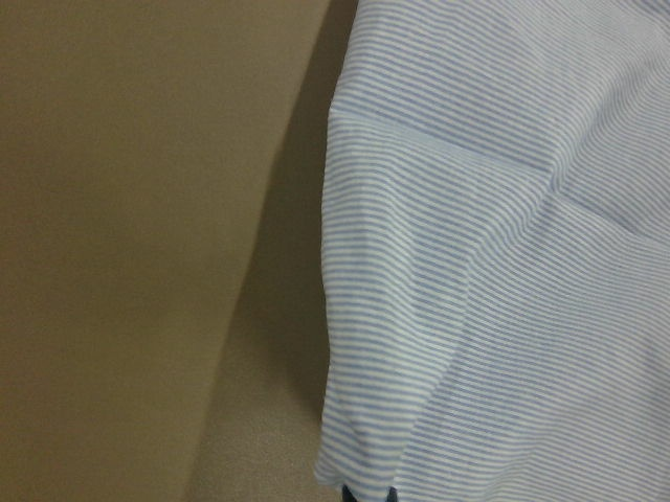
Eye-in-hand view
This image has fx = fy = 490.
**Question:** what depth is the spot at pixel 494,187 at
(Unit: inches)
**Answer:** 7.1 in

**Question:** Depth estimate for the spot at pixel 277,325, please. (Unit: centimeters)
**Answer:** 18.9 cm

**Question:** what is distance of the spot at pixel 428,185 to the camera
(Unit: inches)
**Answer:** 6.7 in

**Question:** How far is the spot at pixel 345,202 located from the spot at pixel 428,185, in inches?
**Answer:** 1.3 in

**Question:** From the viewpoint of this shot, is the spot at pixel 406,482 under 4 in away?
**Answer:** No

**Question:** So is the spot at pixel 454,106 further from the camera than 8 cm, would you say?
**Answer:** Yes

